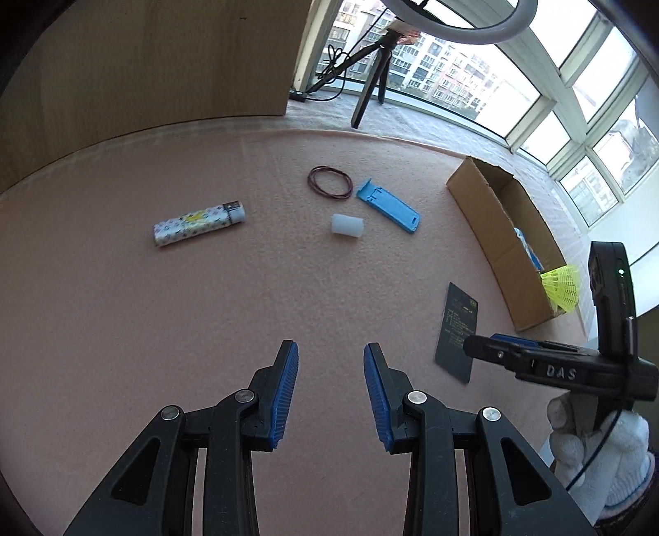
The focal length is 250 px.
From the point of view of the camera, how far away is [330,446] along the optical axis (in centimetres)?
15.1

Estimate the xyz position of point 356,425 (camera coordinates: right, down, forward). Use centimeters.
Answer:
(1.9, 10.5, 16.3)

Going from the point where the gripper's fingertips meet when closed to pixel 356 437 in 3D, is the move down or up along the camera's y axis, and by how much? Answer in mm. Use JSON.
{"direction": "down", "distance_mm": 79}

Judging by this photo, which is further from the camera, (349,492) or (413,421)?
(349,492)

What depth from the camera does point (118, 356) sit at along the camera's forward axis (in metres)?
0.129

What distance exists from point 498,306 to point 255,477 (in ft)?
1.025

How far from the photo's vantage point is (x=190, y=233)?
0.183 m

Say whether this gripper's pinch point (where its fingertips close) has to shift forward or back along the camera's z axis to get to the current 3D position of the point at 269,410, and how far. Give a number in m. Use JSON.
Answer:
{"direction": "back", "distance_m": 0.060}

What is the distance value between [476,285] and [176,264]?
313 mm

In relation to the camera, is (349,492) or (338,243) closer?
(349,492)

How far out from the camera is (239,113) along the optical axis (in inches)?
11.09

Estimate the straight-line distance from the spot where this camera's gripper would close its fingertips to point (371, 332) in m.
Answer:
0.078

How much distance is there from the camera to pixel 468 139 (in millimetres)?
555

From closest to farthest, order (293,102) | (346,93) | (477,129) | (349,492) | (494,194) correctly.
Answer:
(349,492), (494,194), (293,102), (346,93), (477,129)

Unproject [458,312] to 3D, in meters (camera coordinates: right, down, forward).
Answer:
(0.132, 0.033, 0.239)

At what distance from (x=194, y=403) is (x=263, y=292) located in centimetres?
9.8

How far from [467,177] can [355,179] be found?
0.560 ft

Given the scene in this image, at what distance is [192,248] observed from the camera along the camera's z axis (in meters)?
0.185

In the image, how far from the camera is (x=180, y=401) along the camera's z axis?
134 mm

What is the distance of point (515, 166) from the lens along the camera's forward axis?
658 millimetres

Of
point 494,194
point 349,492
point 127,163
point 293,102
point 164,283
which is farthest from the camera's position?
point 293,102

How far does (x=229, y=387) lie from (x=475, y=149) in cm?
72.6

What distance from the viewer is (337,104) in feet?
1.254

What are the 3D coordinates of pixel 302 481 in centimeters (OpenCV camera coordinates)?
(-2.0, 13.7, 13.3)

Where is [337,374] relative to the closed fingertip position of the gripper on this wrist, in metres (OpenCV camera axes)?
(0.005, 0.034, 0.047)

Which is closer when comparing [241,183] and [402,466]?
[402,466]

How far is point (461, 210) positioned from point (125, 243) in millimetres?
414
